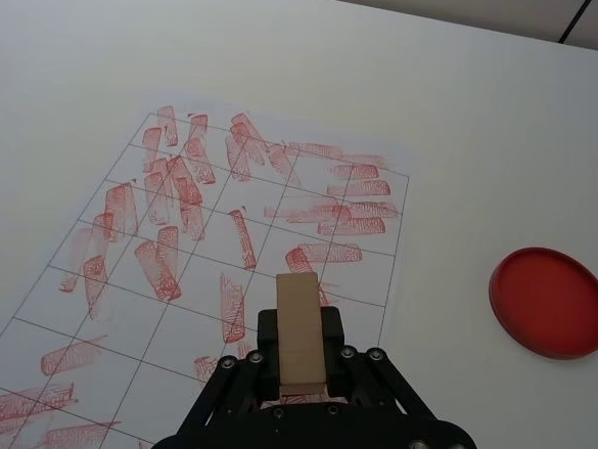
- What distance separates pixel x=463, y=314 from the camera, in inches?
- 9.1 in.
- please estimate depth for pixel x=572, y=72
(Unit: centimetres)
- 31.9 cm.
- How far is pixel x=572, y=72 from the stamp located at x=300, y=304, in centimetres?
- 30.6 cm.
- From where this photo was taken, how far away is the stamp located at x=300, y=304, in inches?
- 6.5 in.
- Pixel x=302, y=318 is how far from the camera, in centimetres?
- 16.2 cm.
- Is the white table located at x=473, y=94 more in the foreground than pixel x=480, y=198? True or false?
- False.
